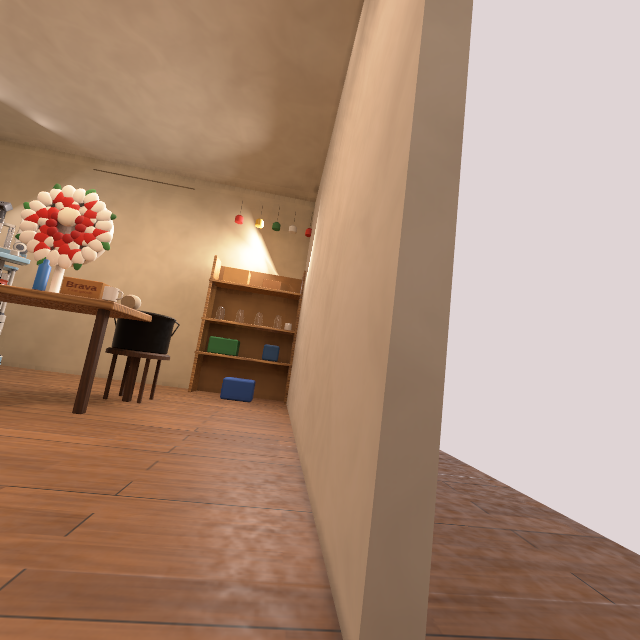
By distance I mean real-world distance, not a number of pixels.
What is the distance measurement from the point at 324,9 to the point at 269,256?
292.7 centimetres

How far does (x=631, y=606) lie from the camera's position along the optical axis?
0.856 m

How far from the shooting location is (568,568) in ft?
3.306

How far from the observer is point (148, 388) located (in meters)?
3.869

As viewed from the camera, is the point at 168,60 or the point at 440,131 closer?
the point at 440,131

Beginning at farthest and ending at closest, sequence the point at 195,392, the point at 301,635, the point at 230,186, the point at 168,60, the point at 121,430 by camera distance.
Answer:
the point at 230,186 > the point at 195,392 > the point at 168,60 > the point at 121,430 > the point at 301,635

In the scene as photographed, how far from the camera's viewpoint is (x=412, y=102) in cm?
71.9

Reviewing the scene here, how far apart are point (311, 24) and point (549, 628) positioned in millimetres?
3487

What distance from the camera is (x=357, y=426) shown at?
751mm

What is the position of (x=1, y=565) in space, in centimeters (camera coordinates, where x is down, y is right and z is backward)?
(53.5, -69.4, -68.9)

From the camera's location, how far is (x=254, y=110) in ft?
10.987

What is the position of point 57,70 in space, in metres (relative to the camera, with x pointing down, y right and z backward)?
(-2.513, -2.644, -3.188)

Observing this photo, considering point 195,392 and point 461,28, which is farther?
point 195,392

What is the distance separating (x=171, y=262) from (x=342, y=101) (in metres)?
3.178

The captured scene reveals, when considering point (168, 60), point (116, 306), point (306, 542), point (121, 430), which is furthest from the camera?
point (168, 60)

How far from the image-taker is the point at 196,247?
4682 mm

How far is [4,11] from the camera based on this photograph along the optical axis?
8.741 feet

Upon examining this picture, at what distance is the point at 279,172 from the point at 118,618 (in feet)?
15.052

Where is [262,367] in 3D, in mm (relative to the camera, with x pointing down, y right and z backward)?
(677, -819, -4511)

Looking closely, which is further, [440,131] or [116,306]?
[116,306]

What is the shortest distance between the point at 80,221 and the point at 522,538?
363.5 centimetres

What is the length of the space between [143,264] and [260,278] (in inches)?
65.79

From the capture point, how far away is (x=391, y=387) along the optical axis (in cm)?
61.0
